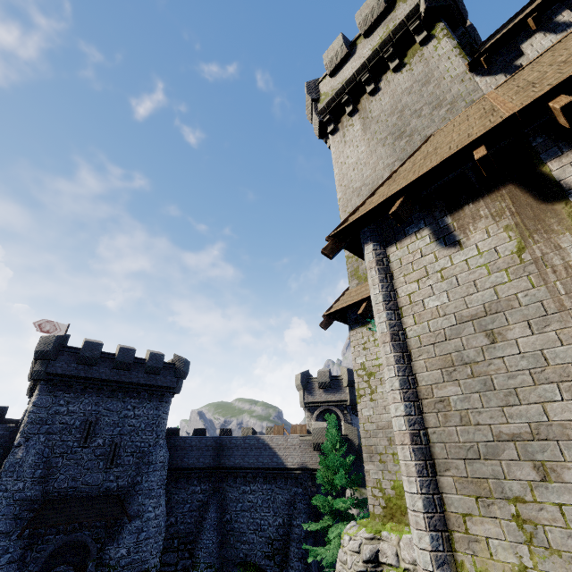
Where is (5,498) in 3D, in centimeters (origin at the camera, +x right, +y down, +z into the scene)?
(-1722, 1305, 1758)

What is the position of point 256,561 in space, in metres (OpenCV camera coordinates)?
(-2.44, 22.43, 23.27)

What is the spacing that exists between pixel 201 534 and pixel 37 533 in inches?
469

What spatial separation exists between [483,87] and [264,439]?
28.6 meters

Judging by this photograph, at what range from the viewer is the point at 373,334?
8.84 m

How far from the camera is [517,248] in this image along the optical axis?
12.9 feet

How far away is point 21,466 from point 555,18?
106 ft

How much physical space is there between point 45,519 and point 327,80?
103 ft

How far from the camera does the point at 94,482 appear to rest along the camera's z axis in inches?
821

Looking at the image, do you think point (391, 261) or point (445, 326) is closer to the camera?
point (445, 326)

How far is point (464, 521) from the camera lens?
3.46 meters

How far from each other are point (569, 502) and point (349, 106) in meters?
15.4

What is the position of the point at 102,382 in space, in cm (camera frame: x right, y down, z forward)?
(-1488, 778, 2317)

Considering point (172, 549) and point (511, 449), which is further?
point (172, 549)

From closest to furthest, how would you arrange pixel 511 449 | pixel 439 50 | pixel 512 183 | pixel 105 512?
1. pixel 511 449
2. pixel 512 183
3. pixel 439 50
4. pixel 105 512

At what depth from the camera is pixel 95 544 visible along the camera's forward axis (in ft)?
64.3

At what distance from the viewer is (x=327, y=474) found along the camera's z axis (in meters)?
20.5

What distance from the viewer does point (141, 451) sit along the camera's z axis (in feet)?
76.7

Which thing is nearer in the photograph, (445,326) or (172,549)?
(445,326)

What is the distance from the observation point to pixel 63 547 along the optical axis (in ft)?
63.5

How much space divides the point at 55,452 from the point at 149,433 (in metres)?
6.25

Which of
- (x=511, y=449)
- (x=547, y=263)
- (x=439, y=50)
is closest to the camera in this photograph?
(x=511, y=449)

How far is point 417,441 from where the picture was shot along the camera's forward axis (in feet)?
13.2
